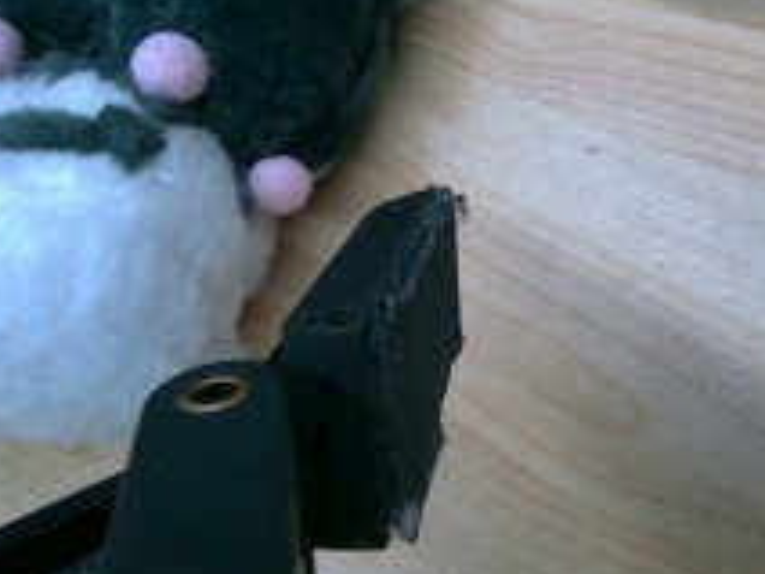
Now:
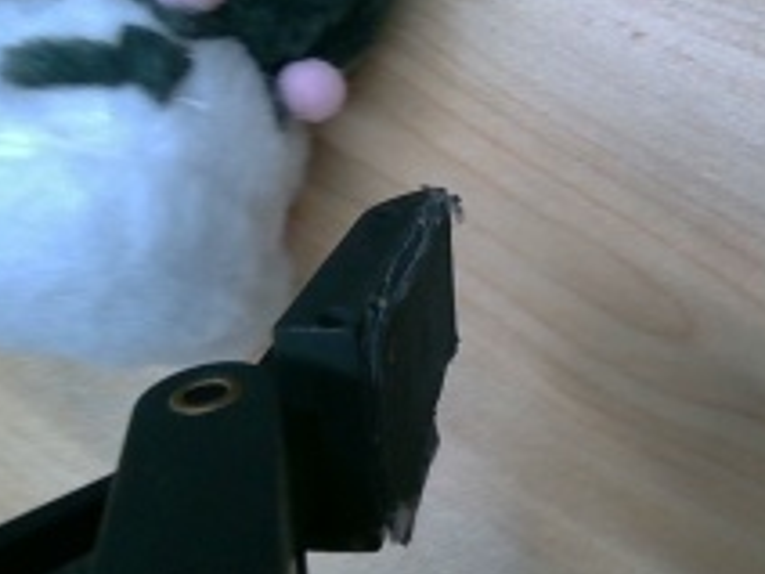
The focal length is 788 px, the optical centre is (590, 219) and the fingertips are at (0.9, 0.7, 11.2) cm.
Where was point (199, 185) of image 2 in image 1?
[154, 247]
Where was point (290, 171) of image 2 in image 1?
[251, 260]
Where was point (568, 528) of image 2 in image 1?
out of view
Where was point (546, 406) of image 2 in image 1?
[491, 503]
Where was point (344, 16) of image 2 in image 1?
[316, 119]
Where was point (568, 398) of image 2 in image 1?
[513, 495]
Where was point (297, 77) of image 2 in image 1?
[266, 170]
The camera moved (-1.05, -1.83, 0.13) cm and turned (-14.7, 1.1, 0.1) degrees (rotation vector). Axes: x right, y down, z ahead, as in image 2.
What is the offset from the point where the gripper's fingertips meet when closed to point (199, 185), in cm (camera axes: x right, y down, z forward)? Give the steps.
Match in image 1: (154, 247)
Lens distortion: small
Corrected for the turn = (154, 247) rotated by (14.7, -1.1, -0.1) degrees = (123, 42)
Disparity in y = 42 - 185 = -143 px
Pixels from centre = 42 - 219 = -177 px
Depth = (focal length × move down - pixels from centre × move ahead) / disparity = (788 × (-1.83) - (-177) × 0.13) / (-143) = (-1442.04 - (-23.01)) / (-143) = -1419.03 / (-143) = 9.9 cm
Right of the camera = (x - centre x) × depth / focal length = (199 - 590) × 9.9 / 788 = -4.9 cm
Down from the camera = (y - centre y) × depth / focal length = (185 - 219) × 9.9 / 788 = -0.4 cm
From the fingertips = (right, down, depth) - fingertips = (-4.9, -0.4, 9.9) - (0.9, 0.7, 11.2) = (-5.8, -1.1, -1.3) cm
Between the fingers? no
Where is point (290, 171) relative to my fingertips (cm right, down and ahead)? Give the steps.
Match in image 1: (251, 260)
Lens distortion: small
Corrected for the turn = (251, 260) rotated by (14.7, -1.1, -0.1) degrees = (226, 56)
Disparity in y = 56 - 171 = -115 px
Pixels from centre = 56 - 219 = -163 px
Depth = (focal length × move down - pixels from centre × move ahead) / disparity = (788 × (-1.83) - (-163) × 0.13) / (-115) = (-1442.04 - (-21.19)) / (-115) = -1420.85 / (-115) = 12.4 cm
Right of the camera = (x - centre x) × depth / focal length = (290 - 590) × 12.4 / 788 = -4.7 cm
Down from the camera = (y - centre y) × depth / focal length = (171 - 219) × 12.4 / 788 = -0.8 cm
From the fingertips = (right, down, depth) - fingertips = (-4.7, -0.8, 12.4) - (0.9, 0.7, 11.2) = (-5.6, -1.5, 1.2) cm
Between the fingers? no
